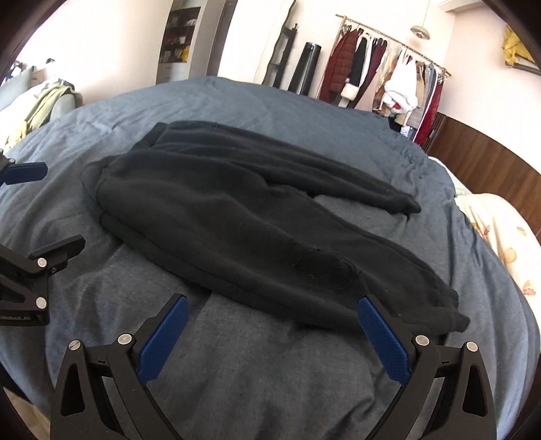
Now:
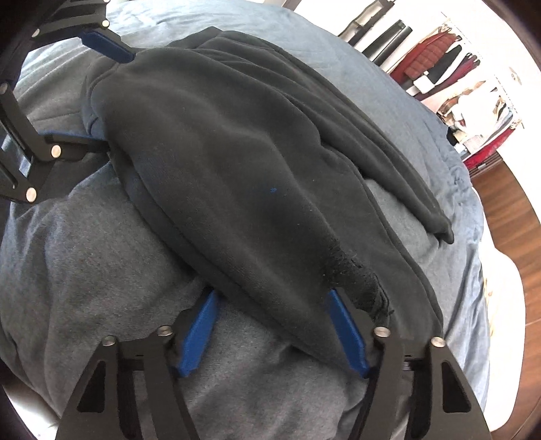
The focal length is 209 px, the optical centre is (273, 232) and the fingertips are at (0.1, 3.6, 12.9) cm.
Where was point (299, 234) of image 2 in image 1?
[264, 244]
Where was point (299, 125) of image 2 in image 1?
[246, 178]
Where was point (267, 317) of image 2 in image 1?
[263, 303]
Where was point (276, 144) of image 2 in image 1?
[234, 196]
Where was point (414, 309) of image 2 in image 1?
[391, 269]
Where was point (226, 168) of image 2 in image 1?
[206, 222]
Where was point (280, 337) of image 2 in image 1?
[281, 317]
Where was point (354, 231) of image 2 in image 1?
[311, 232]
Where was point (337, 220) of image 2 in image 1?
[294, 229]
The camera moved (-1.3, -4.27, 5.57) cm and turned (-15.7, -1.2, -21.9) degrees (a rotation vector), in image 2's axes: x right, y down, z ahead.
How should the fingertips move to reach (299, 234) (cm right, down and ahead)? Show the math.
Same point in image 1: (264, 244)
Lens distortion: small
Corrected for the turn = (264, 244) rotated by (15.7, 1.2, 21.9) degrees = (275, 184)
Shift in y = 184 - 234 = -50 px
Pixels from centre = 184 - 232 = -48 px
Depth = (focal length * move down - pixels from centre * move ahead) / shift = (209 * (-4.27) - (-48) * 5.57) / (-50) = (-892.43 - (-267.36)) / (-50) = -625.07 / (-50) = 12.5 cm
Right of the camera = (x - centre x) * depth / focal length = (299 - 273) * 12.5 / 209 = 1.6 cm
Down from the camera = (y - centre y) * depth / focal length = (234 - 232) * 12.5 / 209 = 0.1 cm
Offset = (right, down, depth) - fingertips = (1.6, 0.1, 12.5) - (0.1, 3.6, 12.9) = (1.5, -3.5, -0.4) cm
Would the fingertips close on that exact spot? no
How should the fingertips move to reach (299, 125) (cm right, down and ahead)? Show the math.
Same point in image 1: (246, 178)
Lens distortion: too large to triangulate
Depth by eye ~ 16.5 cm
Right of the camera ~ 2.3 cm
Down from the camera ~ -9.4 cm
Offset = (right, down, depth) - fingertips = (2.3, -9.4, 16.5) - (0.1, 3.6, 12.9) = (2.2, -13.0, 3.6) cm
Would the fingertips close on that exact spot? no
